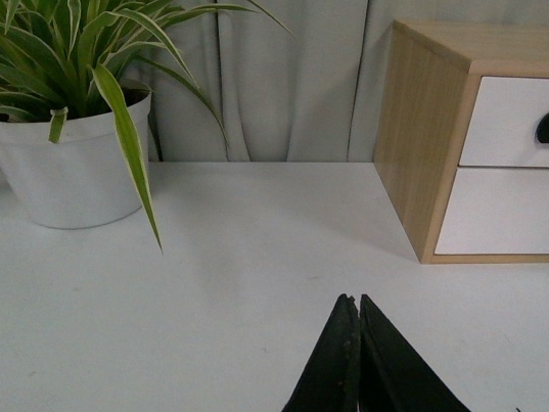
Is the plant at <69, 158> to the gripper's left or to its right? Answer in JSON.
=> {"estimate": "left"}
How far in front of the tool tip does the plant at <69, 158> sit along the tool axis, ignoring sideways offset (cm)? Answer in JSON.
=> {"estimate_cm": 30.8}
